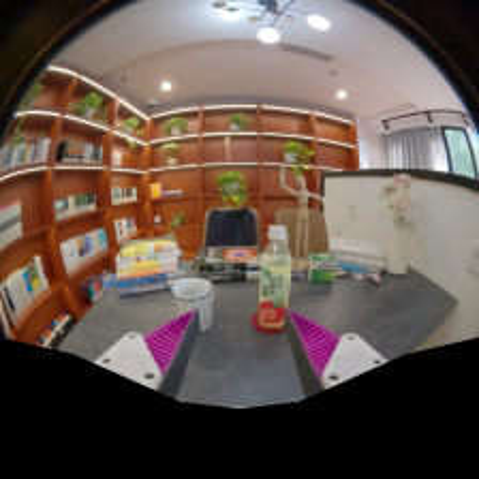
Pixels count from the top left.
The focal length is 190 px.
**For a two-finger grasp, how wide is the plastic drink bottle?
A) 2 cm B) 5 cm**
B

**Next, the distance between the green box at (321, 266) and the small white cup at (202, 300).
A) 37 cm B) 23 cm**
A

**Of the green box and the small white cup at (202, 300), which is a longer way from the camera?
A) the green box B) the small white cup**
A

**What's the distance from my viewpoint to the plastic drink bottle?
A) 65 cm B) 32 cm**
B

